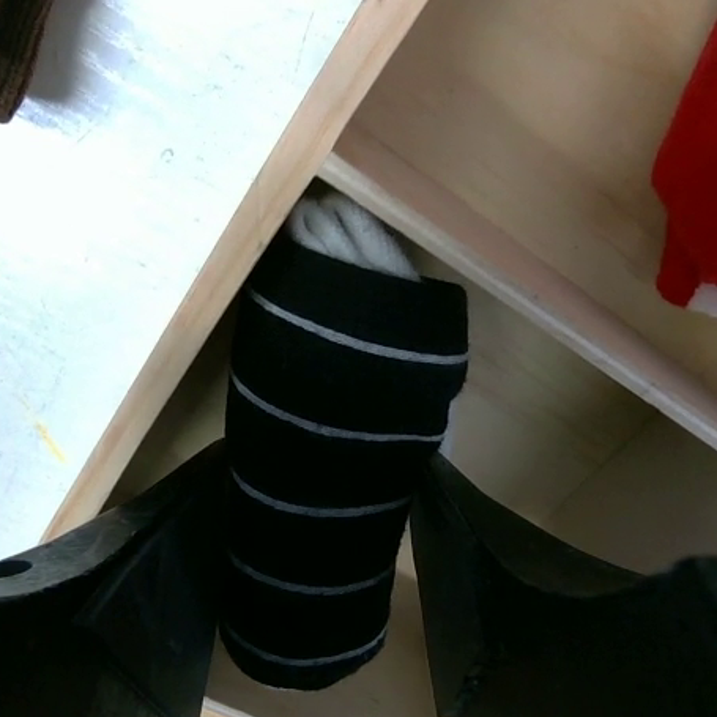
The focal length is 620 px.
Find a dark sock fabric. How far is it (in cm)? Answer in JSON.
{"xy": [349, 353], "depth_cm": 10.1}
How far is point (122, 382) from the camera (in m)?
0.151
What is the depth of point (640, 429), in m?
0.155
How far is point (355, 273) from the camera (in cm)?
10.1
